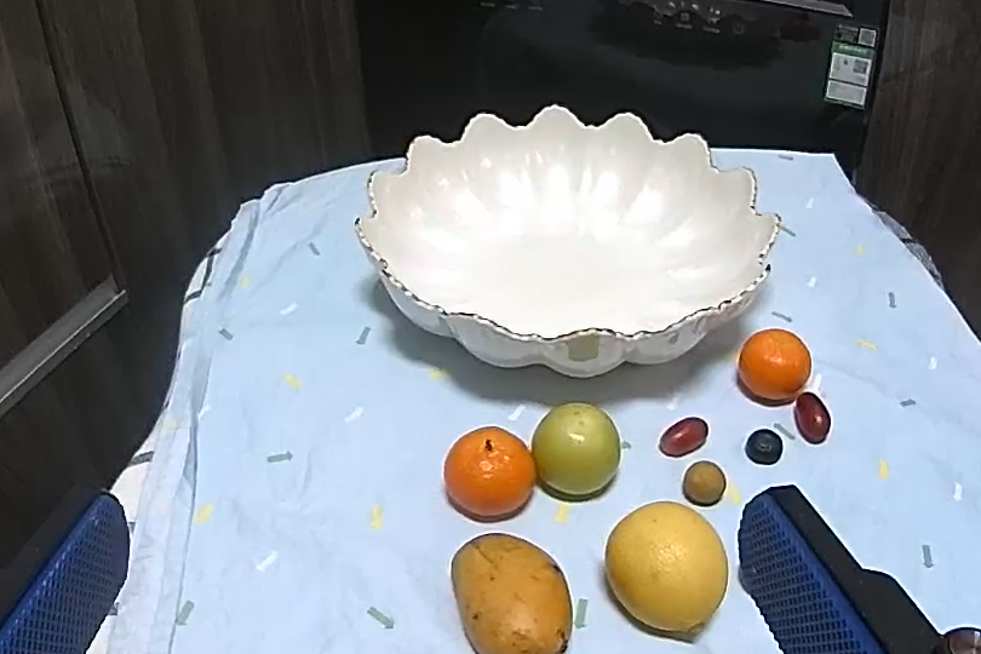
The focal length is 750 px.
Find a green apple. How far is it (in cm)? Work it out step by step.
Position in the image: (577, 451)
Opposite edges: (575, 403), (575, 500)
Apparent size = 500 - 403 = 97 px
True size: about 5.1 cm
Depth = focal length * true size / apparent size = 750 * 5.1 / 97 = 39.4 cm
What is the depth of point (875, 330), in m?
0.45
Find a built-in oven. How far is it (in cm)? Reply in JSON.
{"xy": [613, 39], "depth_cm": 73.2}
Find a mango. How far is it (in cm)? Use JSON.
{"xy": [512, 604], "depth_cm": 29.3}
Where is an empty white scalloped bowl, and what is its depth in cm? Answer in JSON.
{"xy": [571, 245], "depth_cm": 55.9}
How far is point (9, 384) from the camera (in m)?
0.57
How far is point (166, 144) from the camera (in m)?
0.69
